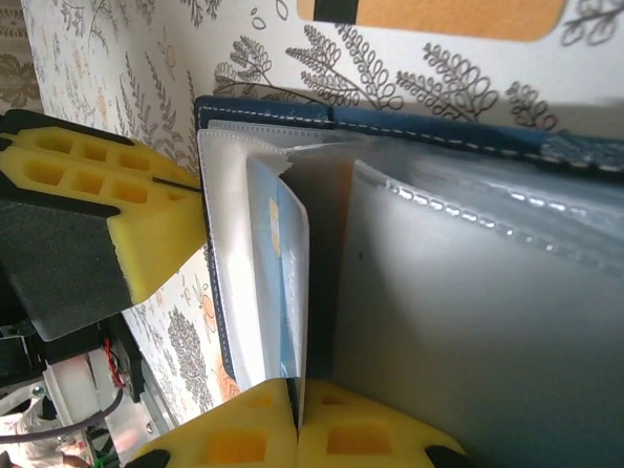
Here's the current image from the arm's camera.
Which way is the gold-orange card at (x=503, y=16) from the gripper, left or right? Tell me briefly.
With respect to the fingers, the gold-orange card at (x=503, y=16) is located on the right.
